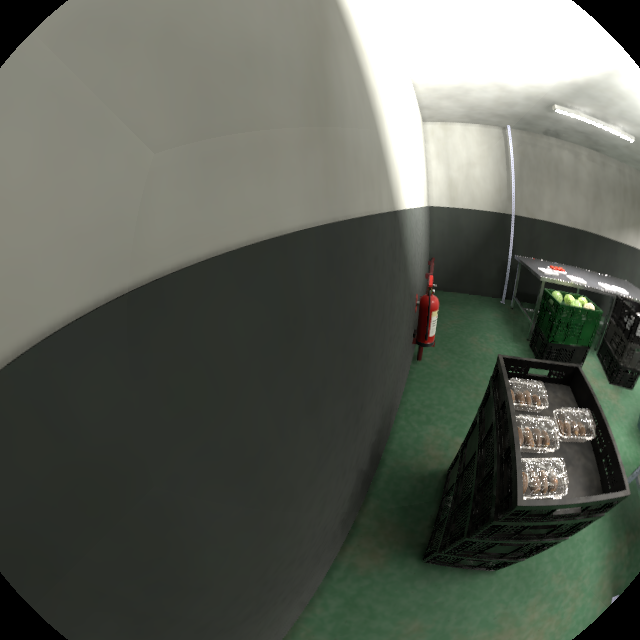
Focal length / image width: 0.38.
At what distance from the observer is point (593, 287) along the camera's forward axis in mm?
1427

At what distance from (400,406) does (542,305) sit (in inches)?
73.20

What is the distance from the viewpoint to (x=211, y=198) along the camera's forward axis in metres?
0.141

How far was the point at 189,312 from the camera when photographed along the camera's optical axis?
138 millimetres

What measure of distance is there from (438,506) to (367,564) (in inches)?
19.27

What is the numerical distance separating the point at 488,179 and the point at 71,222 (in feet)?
13.309

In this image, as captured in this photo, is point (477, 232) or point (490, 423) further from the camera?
point (477, 232)

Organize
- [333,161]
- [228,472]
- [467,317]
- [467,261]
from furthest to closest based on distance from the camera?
[467,261]
[467,317]
[333,161]
[228,472]

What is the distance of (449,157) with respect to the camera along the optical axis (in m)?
2.664

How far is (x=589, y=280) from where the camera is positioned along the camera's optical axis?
1.627 meters

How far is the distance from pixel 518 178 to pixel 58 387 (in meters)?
4.249

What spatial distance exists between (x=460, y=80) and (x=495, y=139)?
158.2cm

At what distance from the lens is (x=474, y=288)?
132.08 inches

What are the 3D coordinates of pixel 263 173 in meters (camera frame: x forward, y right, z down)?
(0.180, -0.048, -0.125)

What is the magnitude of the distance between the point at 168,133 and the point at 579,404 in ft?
4.012

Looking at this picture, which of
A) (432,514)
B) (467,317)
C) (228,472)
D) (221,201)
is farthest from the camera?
(467,317)

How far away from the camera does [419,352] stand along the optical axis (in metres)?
2.100

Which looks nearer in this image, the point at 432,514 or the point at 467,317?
the point at 432,514

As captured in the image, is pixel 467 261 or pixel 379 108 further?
pixel 467 261

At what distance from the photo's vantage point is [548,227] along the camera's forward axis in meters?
2.335

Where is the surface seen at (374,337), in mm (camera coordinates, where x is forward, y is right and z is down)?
(588, 133, 43)

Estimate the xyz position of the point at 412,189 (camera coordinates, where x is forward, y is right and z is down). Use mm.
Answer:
(1124, 496, -699)

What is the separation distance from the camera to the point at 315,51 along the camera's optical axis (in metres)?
0.194
